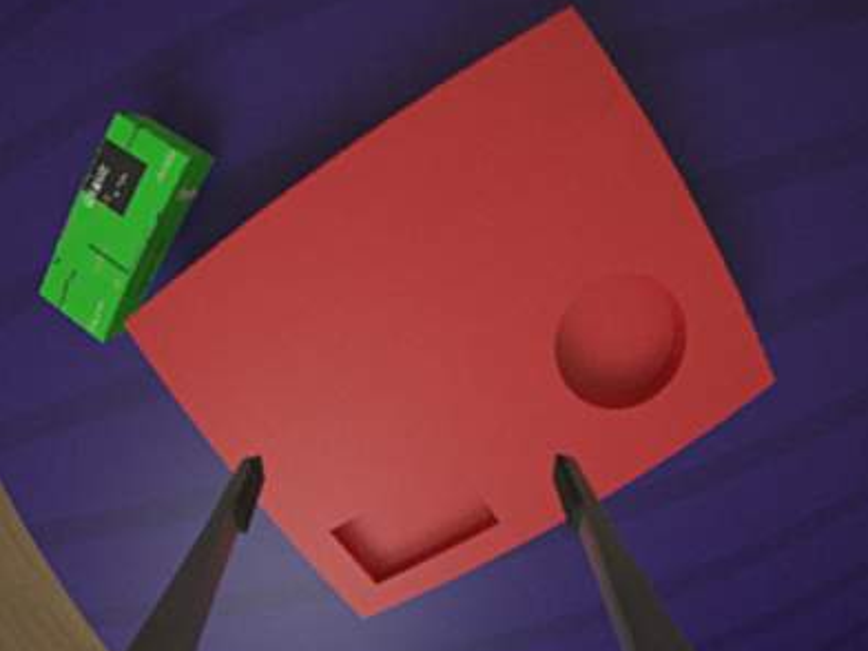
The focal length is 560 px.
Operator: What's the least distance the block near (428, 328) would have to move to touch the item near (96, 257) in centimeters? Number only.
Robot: 0.9
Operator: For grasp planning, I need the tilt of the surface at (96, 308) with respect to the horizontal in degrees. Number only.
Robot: 0
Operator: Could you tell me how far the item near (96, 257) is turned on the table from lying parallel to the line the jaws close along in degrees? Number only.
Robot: 57
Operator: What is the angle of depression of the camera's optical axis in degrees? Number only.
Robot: 76
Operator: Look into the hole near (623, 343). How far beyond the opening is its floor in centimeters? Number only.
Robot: 1.0
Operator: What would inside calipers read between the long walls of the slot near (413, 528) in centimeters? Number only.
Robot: 2.6
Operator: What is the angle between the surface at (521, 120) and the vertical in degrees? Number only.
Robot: 90
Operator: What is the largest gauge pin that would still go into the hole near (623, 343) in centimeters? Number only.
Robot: 3.9
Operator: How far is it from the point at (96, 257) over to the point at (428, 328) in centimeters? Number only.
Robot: 10.8
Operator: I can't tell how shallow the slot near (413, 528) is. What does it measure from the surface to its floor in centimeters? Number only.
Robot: 0.7
